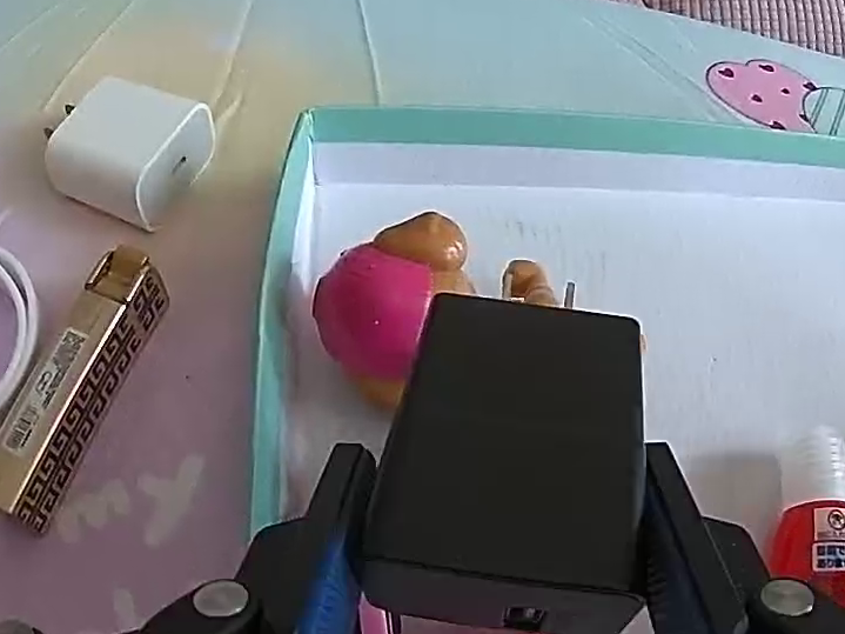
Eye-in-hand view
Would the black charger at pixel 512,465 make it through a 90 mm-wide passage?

Yes.

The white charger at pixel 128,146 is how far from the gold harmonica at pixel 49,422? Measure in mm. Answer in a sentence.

It's about 89 mm.

